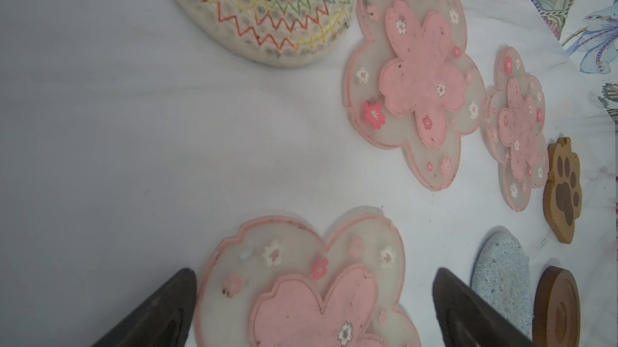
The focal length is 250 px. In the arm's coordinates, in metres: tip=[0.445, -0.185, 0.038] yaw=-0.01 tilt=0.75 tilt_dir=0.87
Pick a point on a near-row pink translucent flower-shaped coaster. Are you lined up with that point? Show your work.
Near-row pink translucent flower-shaped coaster: at (516, 107)
Spot straight below the gripper: (282, 262)
Error right in the image ≈ 0.265 m
Error up in the image ≈ 0.102 m
Image right, in the arm's axes = (cos(yaw), sin(yaw)) = (cos(-0.01), sin(-0.01)) = (1.000, -0.010)
Image up, in the arm's axes = (-sin(yaw), cos(yaw)) = (0.010, 1.000)
Move = error right * image right + error up * image up = 0.265 * (1.000, -0.010) + 0.102 * (0.010, 1.000) = (0.266, 0.099) m
Goal = tip + move = (0.445, -0.185) + (0.266, 0.099) = (0.711, -0.086) m
Length of the move = sqrt(0.266^2 + 0.099^2) = 0.284 m
Lined up (within 0.02 m)? 0.284 >= 0.02, so no
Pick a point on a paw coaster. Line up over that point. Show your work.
Paw coaster: at (562, 192)
Spot straight below the gripper: (282, 262)
Error right in the image ≈ 0.375 m
Error up in the image ≈ 0.014 m
Image right, in the arm's axes = (cos(yaw), sin(yaw)) = (cos(-0.01), sin(-0.01)) = (1.000, -0.010)
Image up, in the arm's axes = (-sin(yaw), cos(yaw)) = (0.010, 1.000)
Move = error right * image right + error up * image up = 0.375 * (1.000, -0.010) + 0.014 * (0.010, 1.000) = (0.375, 0.010) m
Goal = tip + move = (0.445, -0.185) + (0.375, 0.010) = (0.820, -0.175) m
Length of the move = sqrt(0.375^2 + 0.010^2) = 0.375 m
Lined up before moving (within 0.02 m)? 0.375 >= 0.02, so no
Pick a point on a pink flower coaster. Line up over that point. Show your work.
Pink flower coaster: at (414, 91)
Spot straight below the gripper: (282, 262)
Error right in the image ≈ 0.098 m
Error up in the image ≈ 0.093 m
Image right, in the arm's axes = (cos(yaw), sin(yaw)) = (cos(-0.01), sin(-0.01)) = (1.000, -0.010)
Image up, in the arm's axes = (-sin(yaw), cos(yaw)) = (0.010, 1.000)
Move = error right * image right + error up * image up = 0.098 * (1.000, -0.010) + 0.093 * (0.010, 1.000) = (0.099, 0.092) m
Goal = tip + move = (0.445, -0.185) + (0.099, 0.092) = (0.544, -0.093) m
Length of the move = sqrt(0.099^2 + 0.092^2) = 0.135 m
Lined up before moving (within 0.02 m)? 0.135 >= 0.02, so no
